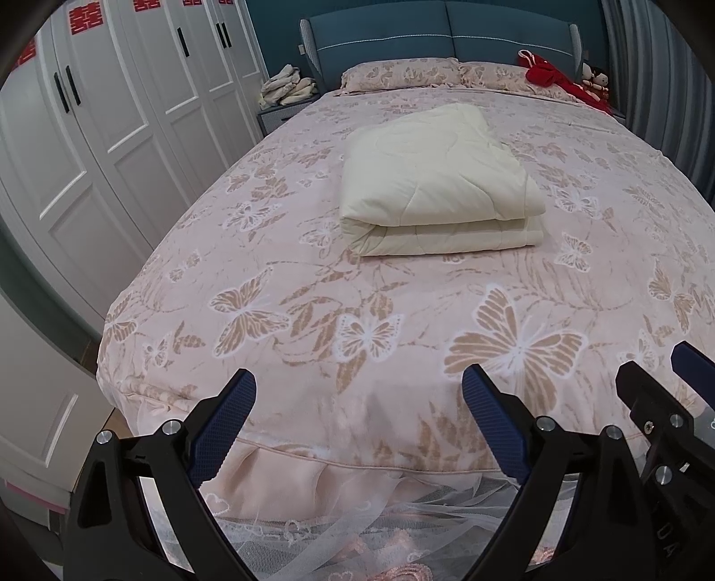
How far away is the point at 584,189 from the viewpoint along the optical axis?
373mm

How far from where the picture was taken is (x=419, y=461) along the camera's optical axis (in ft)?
0.623

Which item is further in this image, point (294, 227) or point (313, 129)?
point (313, 129)

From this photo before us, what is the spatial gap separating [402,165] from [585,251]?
278 millimetres

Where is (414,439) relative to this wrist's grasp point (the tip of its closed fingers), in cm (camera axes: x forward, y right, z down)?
(7.2, 4.8, 8.9)

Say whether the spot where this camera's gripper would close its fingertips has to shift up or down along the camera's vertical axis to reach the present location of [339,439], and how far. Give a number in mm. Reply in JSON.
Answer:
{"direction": "down", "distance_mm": 91}

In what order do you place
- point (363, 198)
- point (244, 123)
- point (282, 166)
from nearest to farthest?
point (363, 198)
point (282, 166)
point (244, 123)

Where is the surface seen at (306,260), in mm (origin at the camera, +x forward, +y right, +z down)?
(364, -67, -40)

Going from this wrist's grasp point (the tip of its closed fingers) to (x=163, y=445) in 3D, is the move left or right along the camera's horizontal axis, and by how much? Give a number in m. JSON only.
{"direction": "left", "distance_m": 0.056}

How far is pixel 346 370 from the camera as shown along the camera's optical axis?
0.248 metres

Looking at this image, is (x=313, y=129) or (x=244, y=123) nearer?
(x=313, y=129)

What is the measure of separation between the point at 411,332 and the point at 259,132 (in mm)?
2000

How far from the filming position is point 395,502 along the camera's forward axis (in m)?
0.172

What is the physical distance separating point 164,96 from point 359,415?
1.541 metres

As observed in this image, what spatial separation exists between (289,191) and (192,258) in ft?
0.751

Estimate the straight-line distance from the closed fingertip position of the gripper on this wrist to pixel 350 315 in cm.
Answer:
16.0

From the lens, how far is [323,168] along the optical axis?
22.15 inches

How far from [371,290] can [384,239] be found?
6.1cm

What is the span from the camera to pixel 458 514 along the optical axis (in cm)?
15.6

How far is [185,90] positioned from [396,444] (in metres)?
1.690

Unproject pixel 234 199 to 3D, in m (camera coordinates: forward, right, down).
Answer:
(0.547, -0.272, -0.204)

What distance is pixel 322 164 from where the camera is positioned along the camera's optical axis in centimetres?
58.2

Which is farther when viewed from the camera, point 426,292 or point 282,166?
point 282,166

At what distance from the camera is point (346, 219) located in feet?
0.948

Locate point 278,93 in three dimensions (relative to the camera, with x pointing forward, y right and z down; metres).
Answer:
(1.487, -0.541, -1.362)

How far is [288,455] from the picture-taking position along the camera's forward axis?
20.2 cm

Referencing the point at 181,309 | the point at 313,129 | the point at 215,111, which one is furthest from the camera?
the point at 215,111
